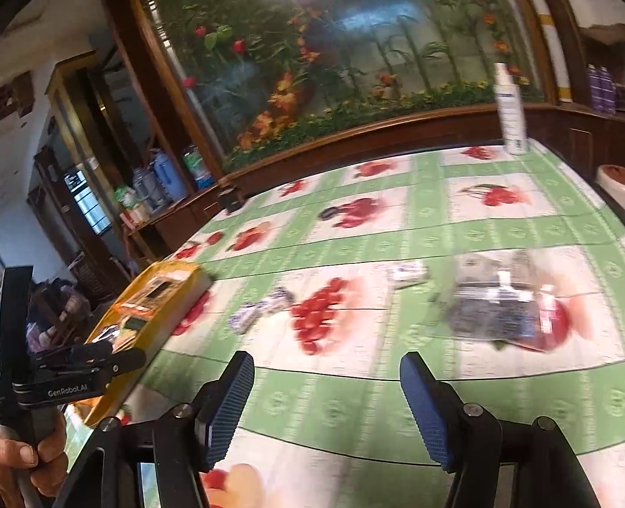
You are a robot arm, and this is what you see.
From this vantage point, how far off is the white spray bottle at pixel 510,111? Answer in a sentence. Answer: From the lens, the white spray bottle at pixel 510,111 is about 0.340 m away.
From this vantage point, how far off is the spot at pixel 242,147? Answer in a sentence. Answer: From the lens, the spot at pixel 242,147 is about 1.446 m away.
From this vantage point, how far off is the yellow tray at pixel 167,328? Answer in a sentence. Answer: From the lens, the yellow tray at pixel 167,328 is about 0.330 m away.
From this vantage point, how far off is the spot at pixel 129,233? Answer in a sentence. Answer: From the lens, the spot at pixel 129,233 is about 1.906 m away.
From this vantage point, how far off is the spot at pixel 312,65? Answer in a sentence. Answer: From the lens, the spot at pixel 312,65 is about 1.072 m away.
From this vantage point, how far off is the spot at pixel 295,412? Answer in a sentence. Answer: From the lens, the spot at pixel 295,412 is about 0.177 m away.
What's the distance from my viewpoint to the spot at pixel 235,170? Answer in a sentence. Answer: The spot at pixel 235,170 appears at a camera distance of 1.511 m.
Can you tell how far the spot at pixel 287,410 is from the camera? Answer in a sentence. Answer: The depth of the spot at pixel 287,410 is 0.181 m.
